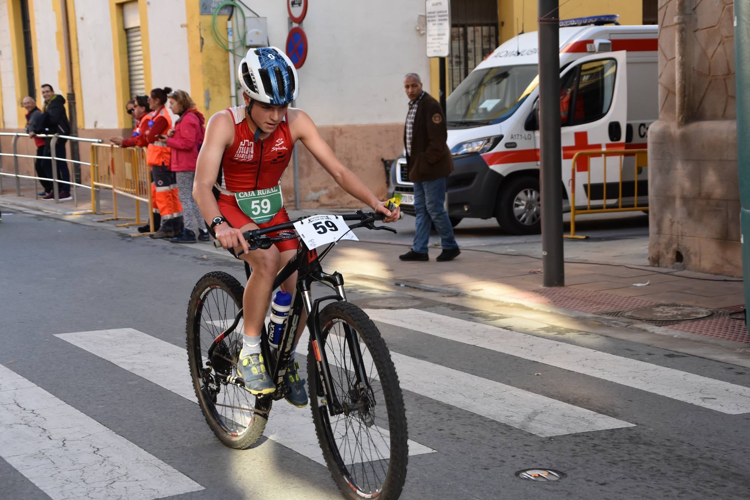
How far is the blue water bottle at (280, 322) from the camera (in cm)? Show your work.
Edges: (285, 291), (271, 347)
Physical size ≈ 25.4 cm
Size in the image = √((285 - 271)² + (347 - 291)²) = 58 px
Focal length ≈ 990 px
Distance = focal length × physical size / size in the image = 990 × 25.4 / 58 = 433.6 cm
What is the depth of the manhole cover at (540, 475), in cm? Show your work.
Edges: (515, 473), (565, 476)
Physical size ≈ 21.4 cm
Size in the image = √((565 - 515)² + (476 - 473)²) = 50 px
Distance = focal length × physical size / size in the image = 990 × 21.4 / 50 = 423.7 cm
